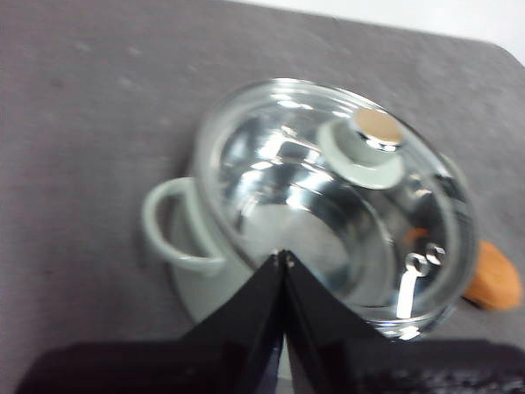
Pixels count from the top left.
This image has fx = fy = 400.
How far must I translate sideways so my jaws align with the lid at (308, 170)? Tell me briefly.
Answer: 2.6cm to the right, approximately.
How much reach is still needed along the approach axis to get level with the lid at (308, 170)? Tell me briefly.
Answer: 27.1cm forward.
